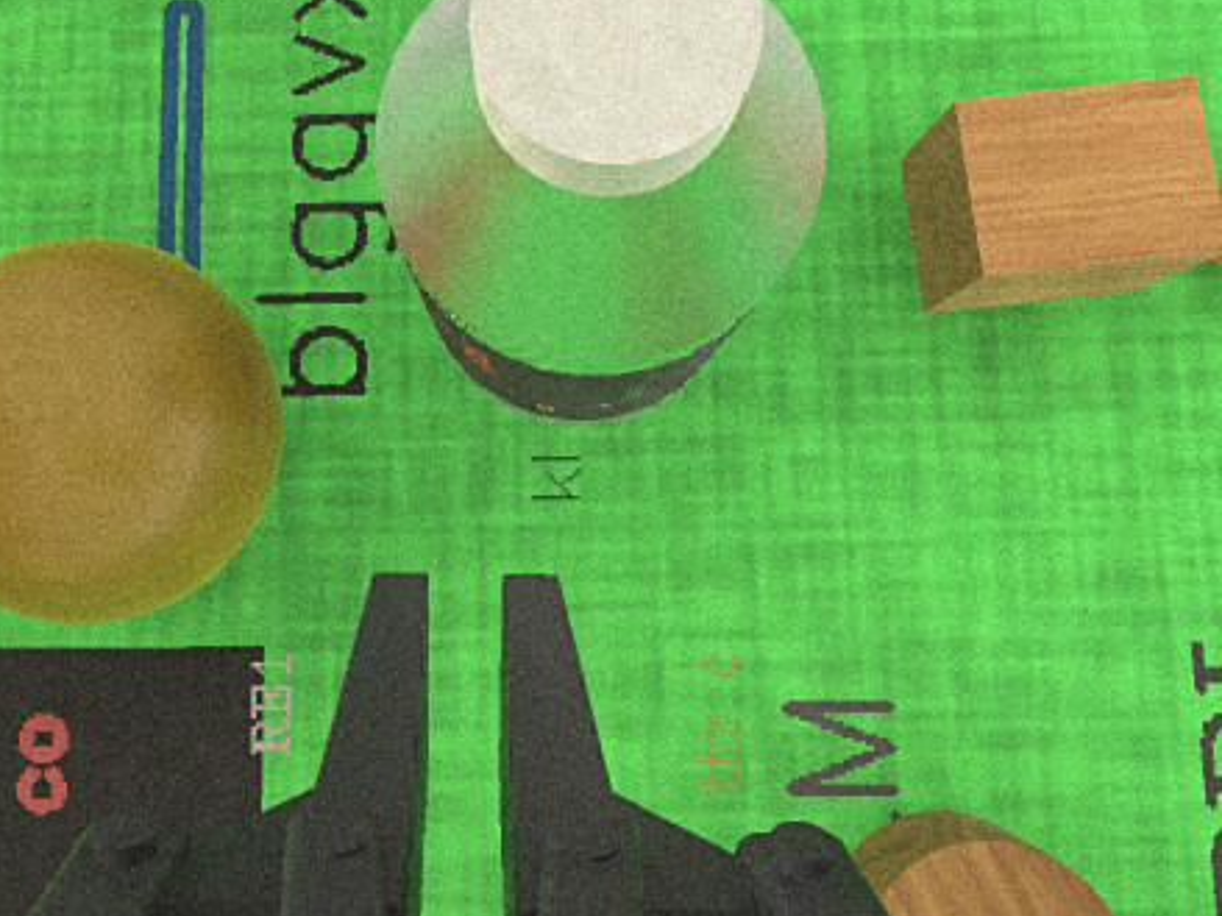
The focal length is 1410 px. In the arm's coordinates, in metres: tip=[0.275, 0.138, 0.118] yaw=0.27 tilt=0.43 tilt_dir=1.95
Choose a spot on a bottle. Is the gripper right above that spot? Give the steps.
Bottle: at (599, 148)
Going straight down, the gripper lands at: (496, 621)
Gap right in the image ≈ 0.015 m
Gap up in the image ≈ 0.053 m
Image right, in the arm's axes = (cos(yaw), sin(yaw)) = (cos(0.27), sin(0.27)) = (0.964, 0.267)
Image up, in the arm's axes = (-sin(yaw), cos(yaw)) = (-0.267, 0.964)
Move = gap right × image right + gap up × image up = 0.015 × (0.964, 0.267) + 0.053 × (-0.267, 0.964) = (0.000, 0.055) m
Target = tip + move = (0.275, 0.138) + (0.000, 0.055) = (0.275, 0.193) m
Length of the move = √(0.000² + 0.055²) = 0.055 m
Lined up (within 0.02 m)? 0.055 ≥ 0.02, so no
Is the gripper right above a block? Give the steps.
Block: at (1061, 193)
Going straight down, the gripper lands at: (496, 621)
Gap right in the image ≈ 0.096 m
Gap up in the image ≈ 0.073 m
Image right, in the arm's axes = (cos(yaw), sin(yaw)) = (cos(0.27), sin(0.27)) = (0.964, 0.267)
Image up, in the arm's axes = (-sin(yaw), cos(yaw)) = (-0.267, 0.964)
Move = gap right × image right + gap up × image up = 0.096 × (0.964, 0.267) + 0.073 × (-0.267, 0.964) = (0.073, 0.096) m
Target = tip + move = (0.275, 0.138) + (0.073, 0.096) = (0.348, 0.234) m
Length of the move = √(0.073² + 0.096²) = 0.121 m
Lined up (within 0.02 m)? 0.121 ≥ 0.02, so no
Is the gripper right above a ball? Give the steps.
Ball: at (84, 430)
Going straight down, the gripper lands at: (496, 621)
Gap right in the image ≈ -0.060 m
Gap up in the image ≈ 0.030 m
Image right, in the arm's axes = (cos(yaw), sin(yaw)) = (cos(0.27), sin(0.27)) = (0.964, 0.267)
Image up, in the arm's axes = (-sin(yaw), cos(yaw)) = (-0.267, 0.964)
Move = gap right × image right + gap up × image up = -0.060 × (0.964, 0.267) + 0.030 × (-0.267, 0.964) = (-0.066, 0.013) m
Target = tip + move = (0.275, 0.138) + (-0.066, 0.013) = (0.209, 0.151) m
Length of the move = √((-0.066)² + 0.013²) = 0.067 m
Lined up (within 0.02 m)? 0.067 ≥ 0.02, so no
